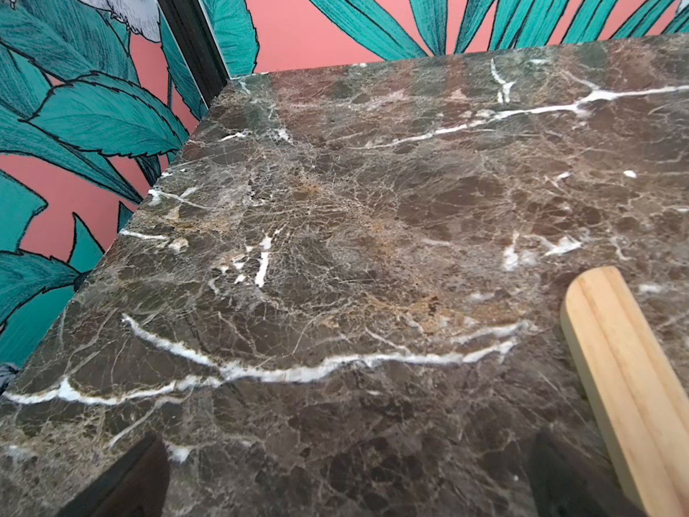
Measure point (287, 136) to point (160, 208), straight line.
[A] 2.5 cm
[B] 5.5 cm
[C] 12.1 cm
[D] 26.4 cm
[C]

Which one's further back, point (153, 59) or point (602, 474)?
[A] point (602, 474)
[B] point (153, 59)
[B]

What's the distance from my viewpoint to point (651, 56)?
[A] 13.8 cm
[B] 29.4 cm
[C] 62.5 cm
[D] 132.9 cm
[B]

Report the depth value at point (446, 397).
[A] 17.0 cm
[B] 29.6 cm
[A]

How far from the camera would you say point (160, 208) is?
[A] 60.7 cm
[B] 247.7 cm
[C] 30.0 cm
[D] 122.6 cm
[C]

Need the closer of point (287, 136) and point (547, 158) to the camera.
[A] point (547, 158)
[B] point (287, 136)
[A]

